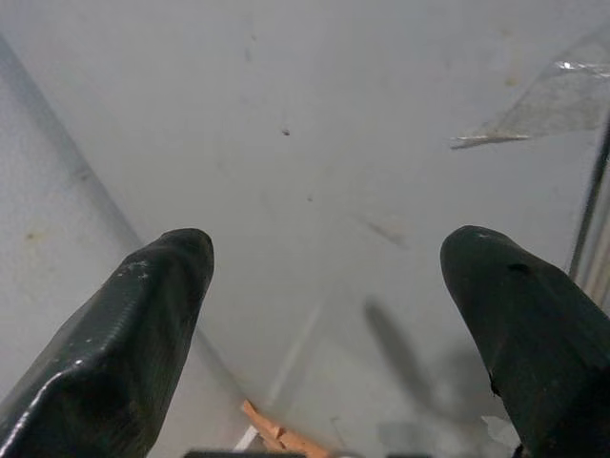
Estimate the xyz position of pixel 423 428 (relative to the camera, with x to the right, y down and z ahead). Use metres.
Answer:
(0.107, 0.187, 0.358)

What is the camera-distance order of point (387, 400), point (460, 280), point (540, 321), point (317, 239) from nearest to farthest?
1. point (540, 321)
2. point (460, 280)
3. point (317, 239)
4. point (387, 400)

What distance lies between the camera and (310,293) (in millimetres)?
306

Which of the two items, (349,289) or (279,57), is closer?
(279,57)

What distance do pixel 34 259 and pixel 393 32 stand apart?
0.49 m

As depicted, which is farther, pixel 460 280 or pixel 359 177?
pixel 359 177

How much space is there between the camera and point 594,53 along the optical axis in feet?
0.37

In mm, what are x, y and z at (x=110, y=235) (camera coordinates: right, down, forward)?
(-268, 10, 519)

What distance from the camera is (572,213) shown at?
145mm

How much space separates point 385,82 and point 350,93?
19mm

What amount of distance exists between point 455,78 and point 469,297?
0.278 ft

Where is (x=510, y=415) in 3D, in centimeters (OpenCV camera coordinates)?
(3.9, 3.6, 7.4)

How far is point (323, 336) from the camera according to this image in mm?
345

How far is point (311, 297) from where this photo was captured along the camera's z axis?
309 mm

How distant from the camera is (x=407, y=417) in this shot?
0.36 metres

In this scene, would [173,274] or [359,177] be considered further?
[359,177]

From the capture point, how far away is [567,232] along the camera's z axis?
0.15m

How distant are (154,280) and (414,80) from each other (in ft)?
0.40

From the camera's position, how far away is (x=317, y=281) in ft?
0.94

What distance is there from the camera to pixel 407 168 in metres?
0.17

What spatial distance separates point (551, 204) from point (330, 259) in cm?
14.0

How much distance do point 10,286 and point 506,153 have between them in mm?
527

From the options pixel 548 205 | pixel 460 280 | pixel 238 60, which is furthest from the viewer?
pixel 238 60
